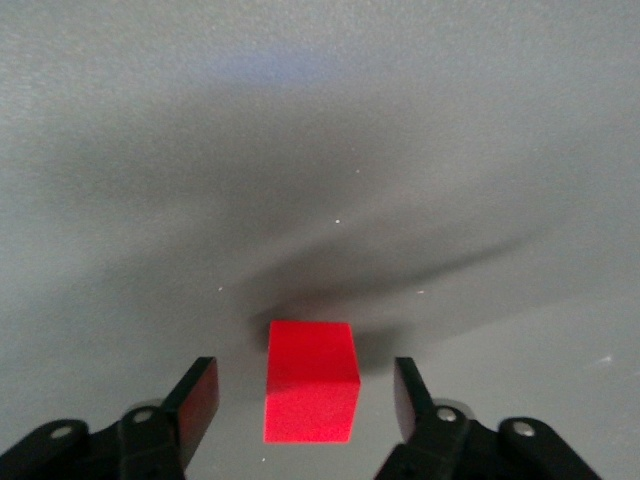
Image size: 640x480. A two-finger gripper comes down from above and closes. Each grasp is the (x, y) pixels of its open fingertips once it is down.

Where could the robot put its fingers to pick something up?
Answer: [[240, 361], [371, 364]]

